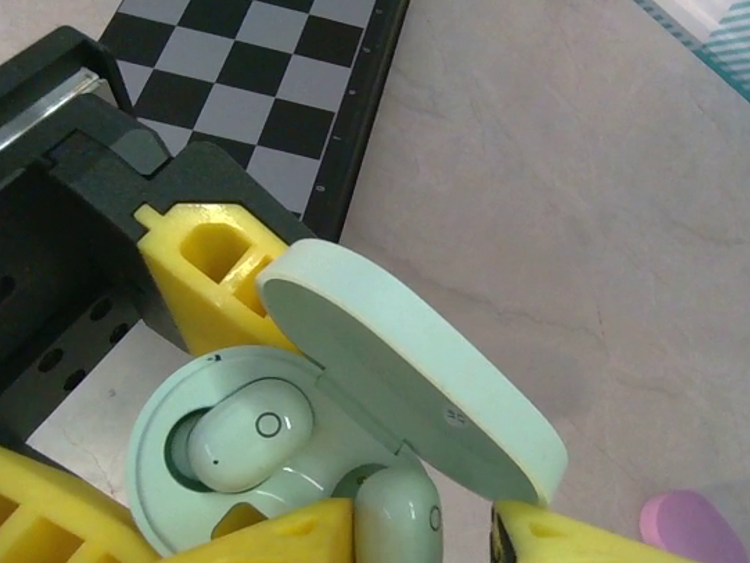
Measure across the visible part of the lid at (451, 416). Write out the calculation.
Actual size ≈ 5.3 cm
Edges: (278, 259), (545, 502)
Apparent size = sqrt((545 - 278)^2 + (502 - 259)^2) = 361 px
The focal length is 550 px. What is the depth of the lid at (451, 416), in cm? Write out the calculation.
Distance from the camera = focal length * actual size / apparent size = 550 * 5.3 / 361 = 8.1 cm
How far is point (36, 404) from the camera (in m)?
0.128
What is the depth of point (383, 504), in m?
0.085
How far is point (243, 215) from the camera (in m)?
0.105
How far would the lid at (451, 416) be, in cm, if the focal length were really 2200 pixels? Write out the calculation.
Distance from the camera = focal length * actual size / apparent size = 2200 * 5.3 / 361 = 32.3 cm
